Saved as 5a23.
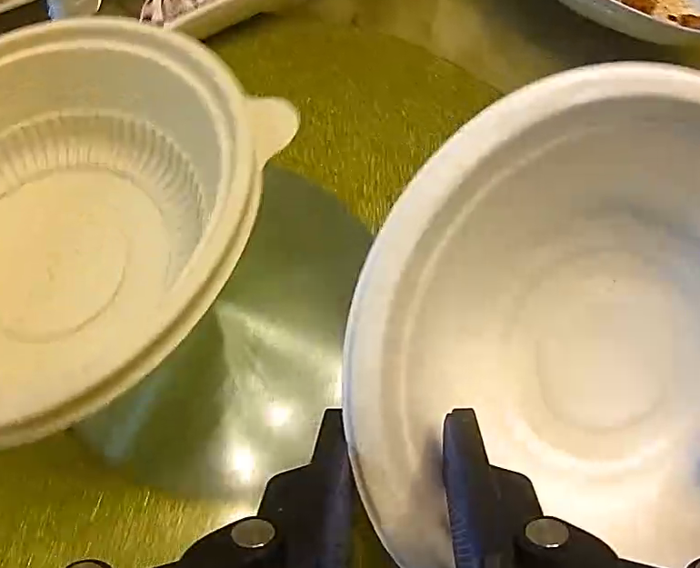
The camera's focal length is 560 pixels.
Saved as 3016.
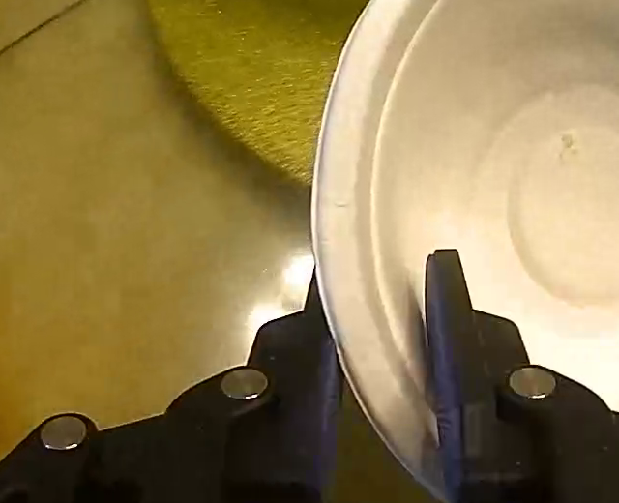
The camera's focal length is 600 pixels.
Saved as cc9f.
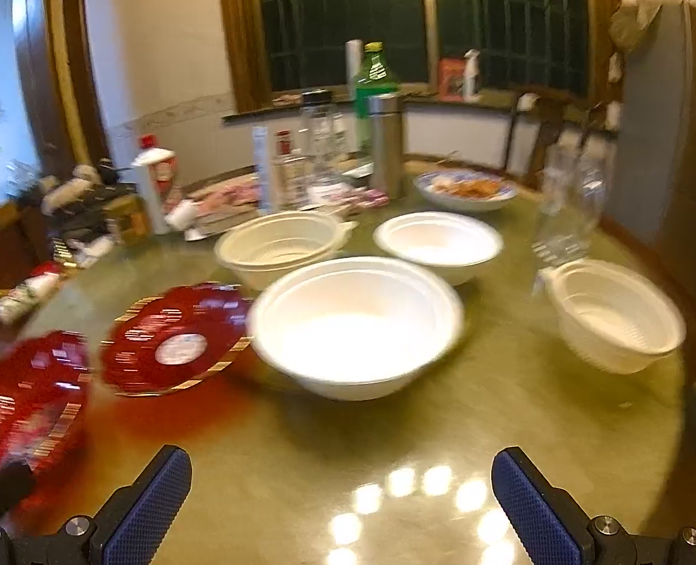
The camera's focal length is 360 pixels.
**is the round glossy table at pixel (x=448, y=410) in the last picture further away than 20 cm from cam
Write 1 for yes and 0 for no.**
1

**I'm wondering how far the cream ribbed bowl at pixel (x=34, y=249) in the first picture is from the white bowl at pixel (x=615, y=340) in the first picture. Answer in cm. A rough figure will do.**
Roughly 19 cm

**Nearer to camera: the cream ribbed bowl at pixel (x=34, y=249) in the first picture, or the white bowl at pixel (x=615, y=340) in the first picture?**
The white bowl

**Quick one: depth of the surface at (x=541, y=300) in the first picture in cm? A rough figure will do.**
Roughly 15 cm

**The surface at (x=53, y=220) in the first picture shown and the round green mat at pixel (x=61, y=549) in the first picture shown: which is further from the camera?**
The surface at (x=53, y=220) in the first picture shown

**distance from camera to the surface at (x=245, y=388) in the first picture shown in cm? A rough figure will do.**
Roughly 17 cm

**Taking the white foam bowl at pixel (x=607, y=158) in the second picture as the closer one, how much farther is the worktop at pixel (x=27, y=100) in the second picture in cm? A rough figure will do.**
Roughly 9 cm

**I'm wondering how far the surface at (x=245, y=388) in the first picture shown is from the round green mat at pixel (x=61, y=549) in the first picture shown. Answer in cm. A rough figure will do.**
Roughly 8 cm

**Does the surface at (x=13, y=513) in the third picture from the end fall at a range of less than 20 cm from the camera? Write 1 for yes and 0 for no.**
1

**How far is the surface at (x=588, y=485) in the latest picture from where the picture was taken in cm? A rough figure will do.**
Roughly 21 cm

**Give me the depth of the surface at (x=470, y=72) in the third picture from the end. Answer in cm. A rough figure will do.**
Roughly 26 cm

